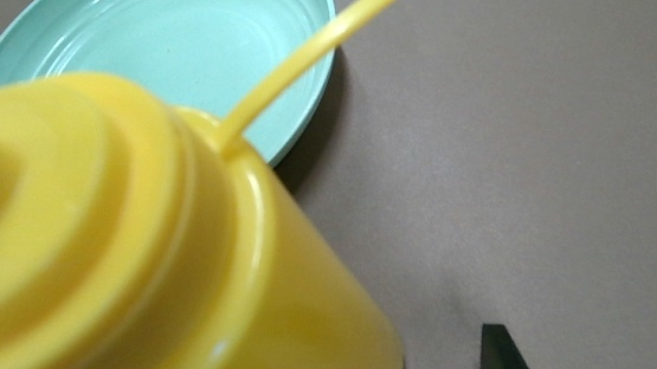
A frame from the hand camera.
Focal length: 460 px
<question>Check the distance from my fingertips to the yellow squeeze bottle. Roughly is fine.</question>
<answer>125 mm</answer>
